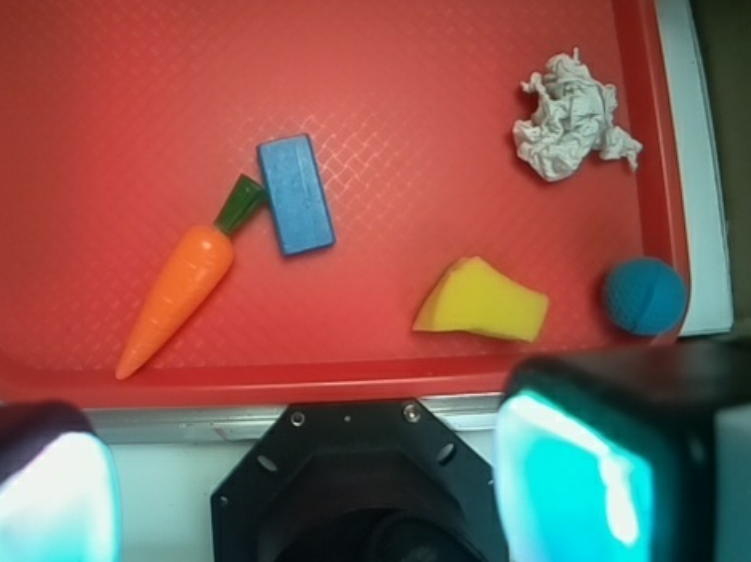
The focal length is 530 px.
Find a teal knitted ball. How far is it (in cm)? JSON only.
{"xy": [646, 295], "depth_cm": 27.7}
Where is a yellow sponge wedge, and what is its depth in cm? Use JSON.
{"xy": [482, 303], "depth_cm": 28.3}
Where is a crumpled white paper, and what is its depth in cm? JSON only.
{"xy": [572, 119], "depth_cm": 29.5}
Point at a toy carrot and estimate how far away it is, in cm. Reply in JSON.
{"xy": [180, 289], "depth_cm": 28.1}
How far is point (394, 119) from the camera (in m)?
0.31
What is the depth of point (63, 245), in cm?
30.0
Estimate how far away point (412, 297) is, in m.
0.30
